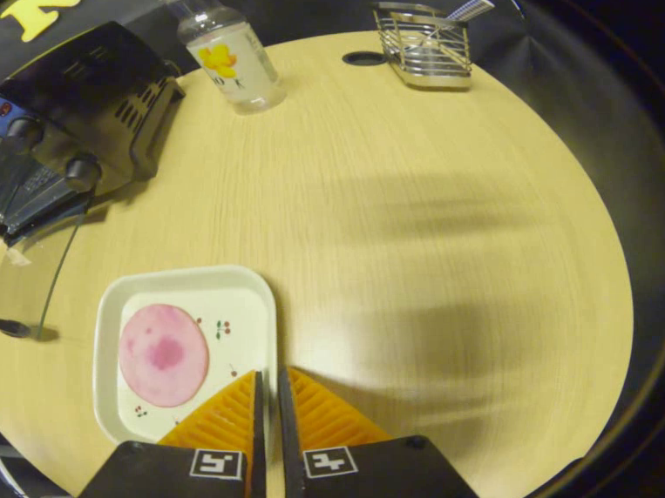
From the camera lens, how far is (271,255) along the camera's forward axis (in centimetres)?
16.5

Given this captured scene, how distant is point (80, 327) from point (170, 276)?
0.433 ft

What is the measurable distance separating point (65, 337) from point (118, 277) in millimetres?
100

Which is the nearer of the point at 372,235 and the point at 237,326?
the point at 237,326

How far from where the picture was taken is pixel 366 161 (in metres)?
0.19

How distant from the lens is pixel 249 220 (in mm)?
179

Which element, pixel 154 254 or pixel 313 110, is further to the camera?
pixel 313 110

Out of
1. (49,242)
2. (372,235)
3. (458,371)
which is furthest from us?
(49,242)

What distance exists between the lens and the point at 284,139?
211mm

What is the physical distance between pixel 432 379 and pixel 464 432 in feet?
0.15

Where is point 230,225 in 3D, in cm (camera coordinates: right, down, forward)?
(-6.8, -1.9, 18.0)

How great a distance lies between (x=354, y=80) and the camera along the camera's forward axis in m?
0.24

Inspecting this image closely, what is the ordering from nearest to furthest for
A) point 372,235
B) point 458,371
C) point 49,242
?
point 458,371 < point 372,235 < point 49,242

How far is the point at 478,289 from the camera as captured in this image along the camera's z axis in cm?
14.2

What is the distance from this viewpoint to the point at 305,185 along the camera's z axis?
0.611 feet

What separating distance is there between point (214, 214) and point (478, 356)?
0.654 ft

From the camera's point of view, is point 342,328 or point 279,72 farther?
point 279,72

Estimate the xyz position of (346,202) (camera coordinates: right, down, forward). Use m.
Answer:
(0.010, -0.033, 0.176)

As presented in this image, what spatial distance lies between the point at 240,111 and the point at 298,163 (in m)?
0.11

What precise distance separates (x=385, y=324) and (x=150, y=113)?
1.013 ft

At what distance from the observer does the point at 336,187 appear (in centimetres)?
18.2

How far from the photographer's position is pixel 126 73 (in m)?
0.17

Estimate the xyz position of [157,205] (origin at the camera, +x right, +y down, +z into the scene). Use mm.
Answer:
(-146, -46, 201)
